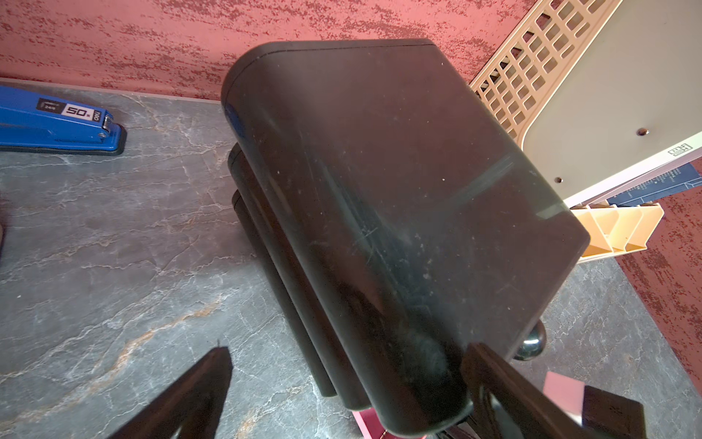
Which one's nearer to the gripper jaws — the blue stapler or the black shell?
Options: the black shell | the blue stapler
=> the black shell
